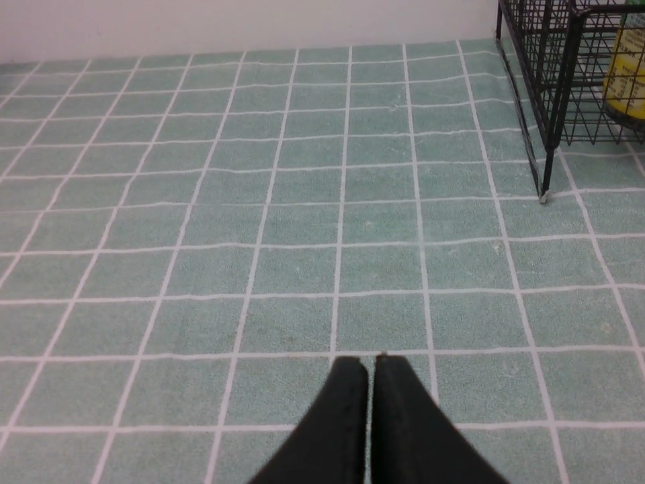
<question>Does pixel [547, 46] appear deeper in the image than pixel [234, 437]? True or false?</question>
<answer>true</answer>
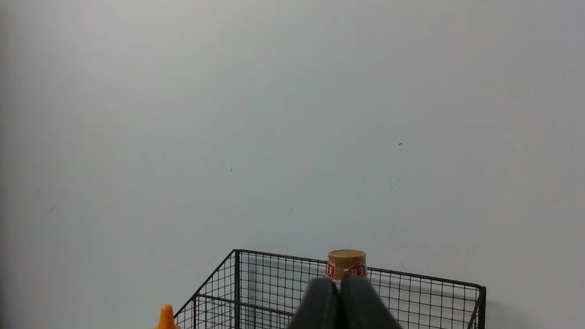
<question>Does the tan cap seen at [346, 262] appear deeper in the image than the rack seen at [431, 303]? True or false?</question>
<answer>false</answer>
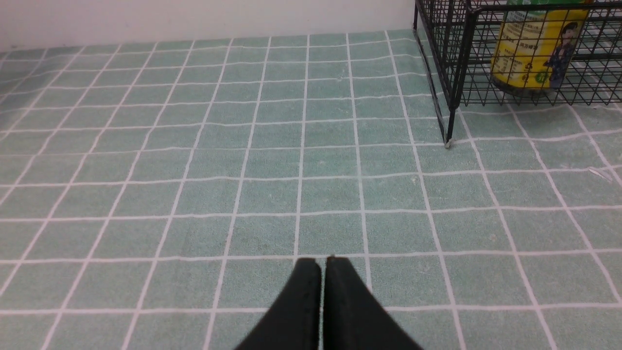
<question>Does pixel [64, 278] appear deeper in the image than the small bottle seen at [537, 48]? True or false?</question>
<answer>false</answer>
